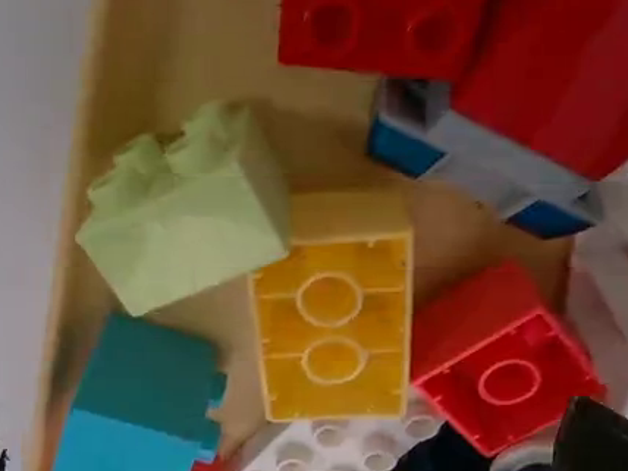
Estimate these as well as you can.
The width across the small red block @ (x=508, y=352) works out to 0.032 m.
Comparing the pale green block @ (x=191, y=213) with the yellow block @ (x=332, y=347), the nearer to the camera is the pale green block.
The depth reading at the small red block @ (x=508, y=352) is 0.121 m.
